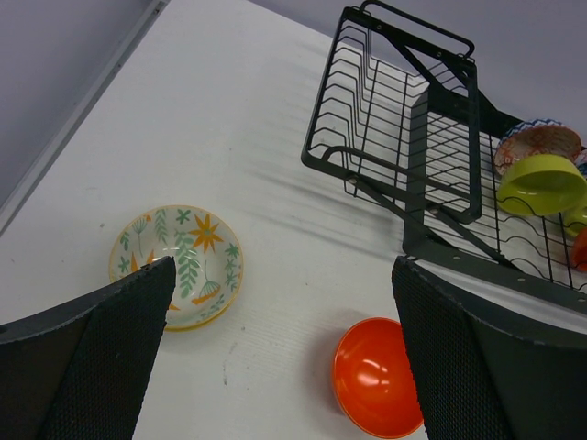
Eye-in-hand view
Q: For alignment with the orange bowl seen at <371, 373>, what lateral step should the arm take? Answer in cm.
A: Right by 8.7 cm.
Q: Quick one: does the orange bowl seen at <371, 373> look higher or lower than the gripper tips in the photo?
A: Lower.
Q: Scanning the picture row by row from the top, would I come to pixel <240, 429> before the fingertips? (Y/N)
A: N.
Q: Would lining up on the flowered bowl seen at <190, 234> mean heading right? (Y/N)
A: N.
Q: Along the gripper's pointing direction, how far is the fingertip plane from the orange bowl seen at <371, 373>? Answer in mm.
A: Around 55 mm.
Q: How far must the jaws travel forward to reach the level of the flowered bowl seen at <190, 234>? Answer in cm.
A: Around 16.5 cm.
